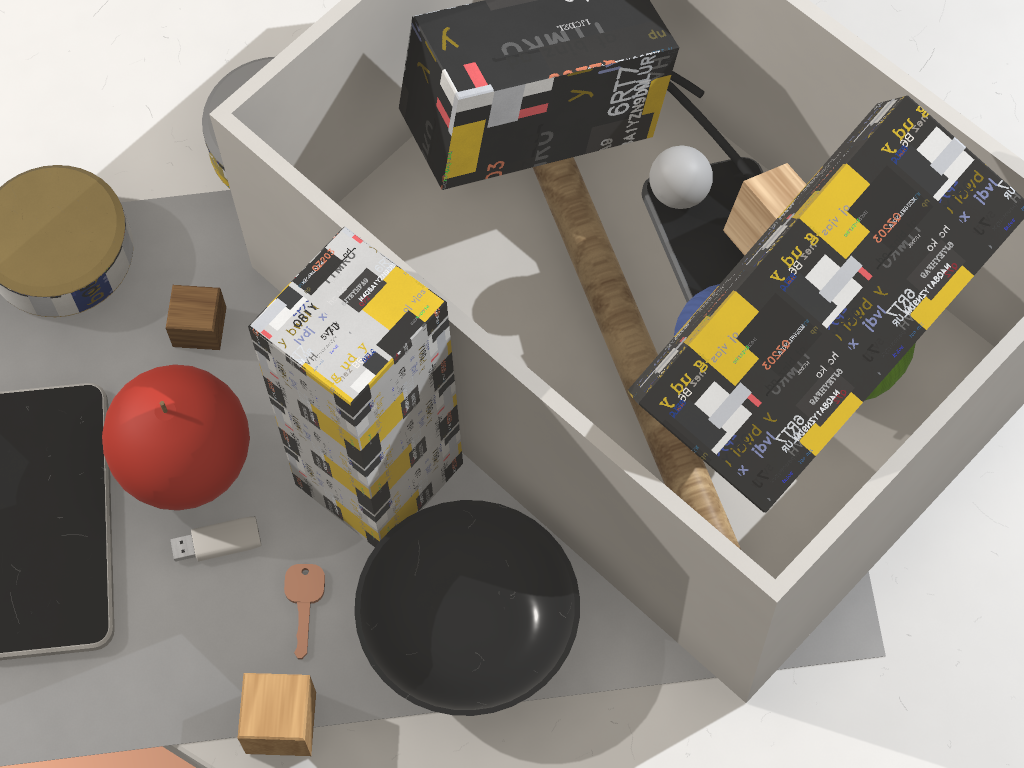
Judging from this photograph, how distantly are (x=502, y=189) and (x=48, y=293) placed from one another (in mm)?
269

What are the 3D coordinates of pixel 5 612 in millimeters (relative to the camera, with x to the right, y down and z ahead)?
(-273, 123, 1148)

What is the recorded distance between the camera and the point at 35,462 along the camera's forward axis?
118.3cm

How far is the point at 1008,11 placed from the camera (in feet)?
4.277

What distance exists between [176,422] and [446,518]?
153 mm

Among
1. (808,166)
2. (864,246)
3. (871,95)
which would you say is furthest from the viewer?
(808,166)

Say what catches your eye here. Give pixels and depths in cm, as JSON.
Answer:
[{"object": "box", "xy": [532, 82], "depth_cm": 111.6}]

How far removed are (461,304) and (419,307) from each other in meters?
0.226

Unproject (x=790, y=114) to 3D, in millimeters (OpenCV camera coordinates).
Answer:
(156, -150, 1190)

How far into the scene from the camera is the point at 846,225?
980 mm

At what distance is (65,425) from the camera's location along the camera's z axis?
1192 millimetres

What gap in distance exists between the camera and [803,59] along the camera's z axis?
1137 mm

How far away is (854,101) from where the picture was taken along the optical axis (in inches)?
44.46

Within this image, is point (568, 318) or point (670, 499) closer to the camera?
point (670, 499)

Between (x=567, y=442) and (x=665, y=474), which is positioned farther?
(x=665, y=474)

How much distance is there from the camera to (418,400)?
1.056 metres

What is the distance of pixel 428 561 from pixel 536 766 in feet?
0.411

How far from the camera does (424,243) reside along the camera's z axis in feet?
4.072
